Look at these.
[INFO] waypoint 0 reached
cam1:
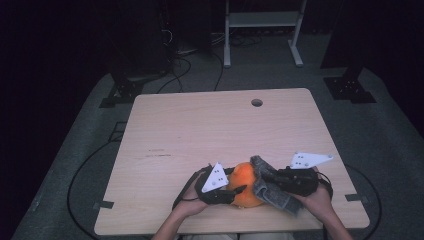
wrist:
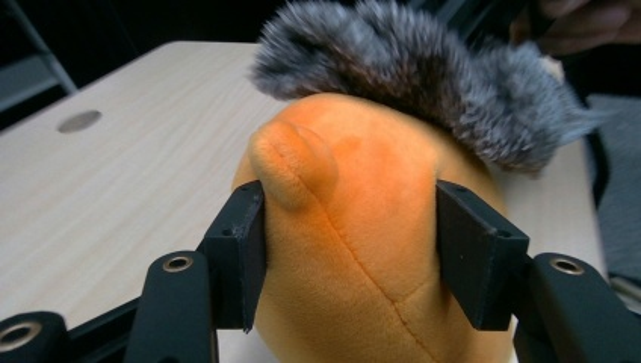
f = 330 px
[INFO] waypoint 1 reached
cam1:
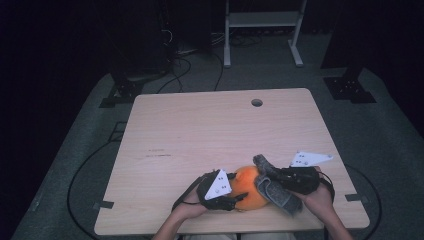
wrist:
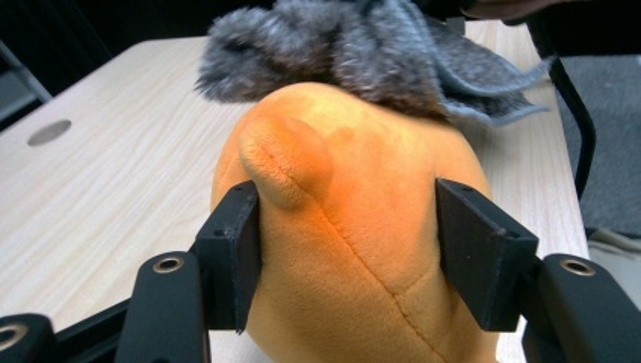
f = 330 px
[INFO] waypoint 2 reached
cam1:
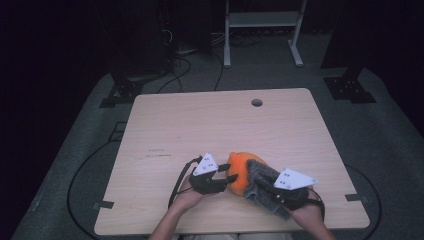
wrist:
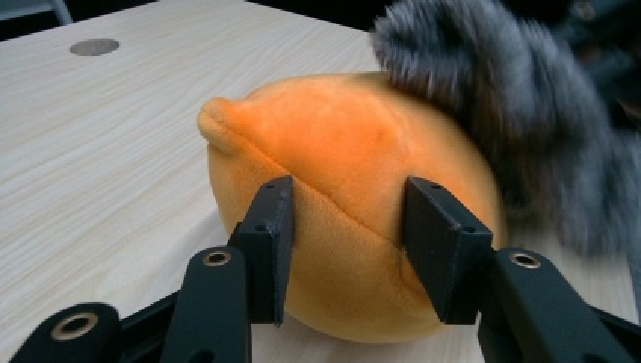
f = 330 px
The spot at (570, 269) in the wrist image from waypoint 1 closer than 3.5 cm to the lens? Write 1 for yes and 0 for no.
0
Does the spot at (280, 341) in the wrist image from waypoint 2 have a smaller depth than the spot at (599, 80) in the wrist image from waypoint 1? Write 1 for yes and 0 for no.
1
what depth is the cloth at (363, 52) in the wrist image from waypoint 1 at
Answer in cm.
12.4 cm
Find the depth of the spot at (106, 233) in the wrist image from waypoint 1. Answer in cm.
24.8 cm
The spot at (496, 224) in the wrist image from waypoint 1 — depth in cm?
6.8 cm
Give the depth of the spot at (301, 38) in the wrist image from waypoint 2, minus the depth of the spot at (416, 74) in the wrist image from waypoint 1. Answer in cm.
31.8 cm
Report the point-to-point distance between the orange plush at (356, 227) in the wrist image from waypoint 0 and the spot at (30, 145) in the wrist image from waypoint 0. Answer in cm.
45.1 cm
